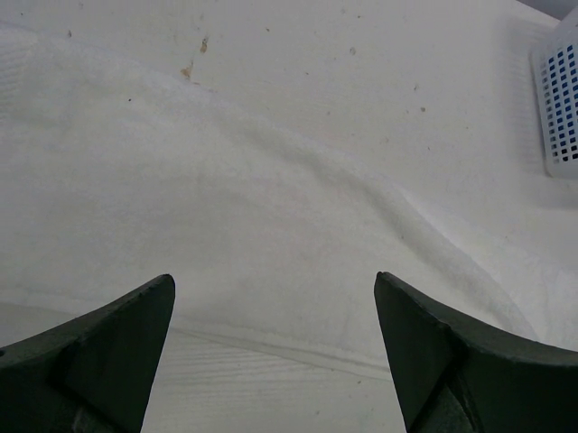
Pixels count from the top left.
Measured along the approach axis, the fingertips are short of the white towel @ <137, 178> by 13.6 cm.
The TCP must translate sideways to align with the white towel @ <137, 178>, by 11.9 cm to the left.
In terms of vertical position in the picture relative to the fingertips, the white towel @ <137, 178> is further up.
